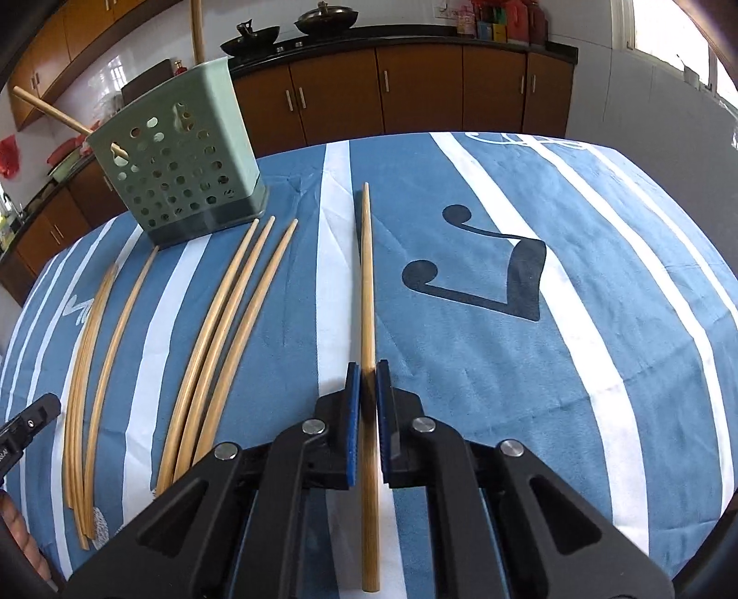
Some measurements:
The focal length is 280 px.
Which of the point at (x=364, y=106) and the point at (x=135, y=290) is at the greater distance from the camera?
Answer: The point at (x=364, y=106).
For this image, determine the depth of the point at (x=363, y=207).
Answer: ~8.2 inches.
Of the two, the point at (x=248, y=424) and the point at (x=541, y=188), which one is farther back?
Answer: The point at (x=541, y=188).
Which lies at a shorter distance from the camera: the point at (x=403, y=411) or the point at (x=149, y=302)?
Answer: The point at (x=403, y=411).
